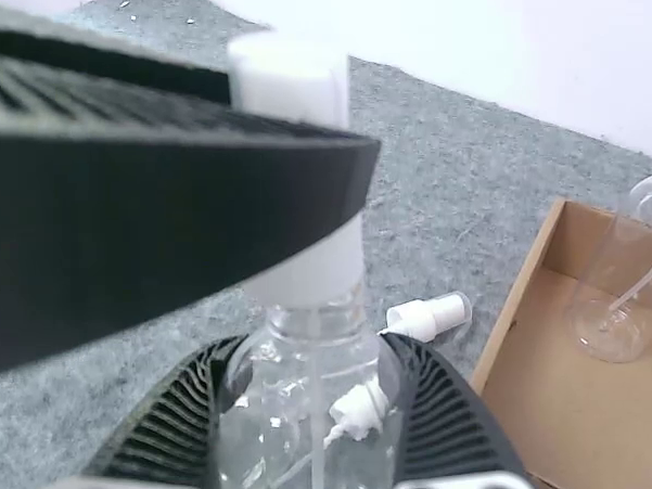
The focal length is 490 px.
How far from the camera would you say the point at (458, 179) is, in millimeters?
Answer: 350
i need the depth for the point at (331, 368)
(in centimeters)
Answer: 9.6
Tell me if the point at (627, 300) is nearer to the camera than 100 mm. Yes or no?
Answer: No
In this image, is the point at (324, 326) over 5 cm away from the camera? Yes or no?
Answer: Yes
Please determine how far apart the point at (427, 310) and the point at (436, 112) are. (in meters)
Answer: 0.226
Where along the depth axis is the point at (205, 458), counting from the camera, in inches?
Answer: 3.3
